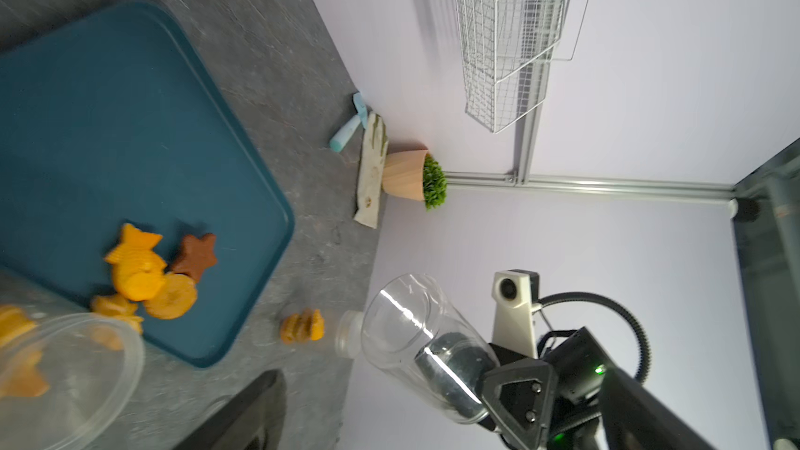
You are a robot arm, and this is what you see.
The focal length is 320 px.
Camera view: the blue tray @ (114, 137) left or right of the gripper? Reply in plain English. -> The side of the gripper that the blue tray @ (114, 137) is on is the left.
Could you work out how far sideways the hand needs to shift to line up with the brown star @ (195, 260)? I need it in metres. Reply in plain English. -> To line the gripper up with the brown star @ (195, 260), it needs to move 0.242 metres left.
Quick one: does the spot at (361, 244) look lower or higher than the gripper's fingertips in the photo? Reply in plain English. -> In the photo, the spot at (361, 244) appears higher than the gripper's fingertips.
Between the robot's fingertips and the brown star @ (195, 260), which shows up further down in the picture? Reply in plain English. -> The robot's fingertips are further down in the picture.
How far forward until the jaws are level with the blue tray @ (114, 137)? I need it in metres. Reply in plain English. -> Along the gripper's pointing direction, the blue tray @ (114, 137) lies ahead of the fingertips by 0.196 metres.
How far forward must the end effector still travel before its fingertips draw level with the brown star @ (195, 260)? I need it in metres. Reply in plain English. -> The remaining forward travel before the fingers are even with the brown star @ (195, 260) is 0.201 metres.
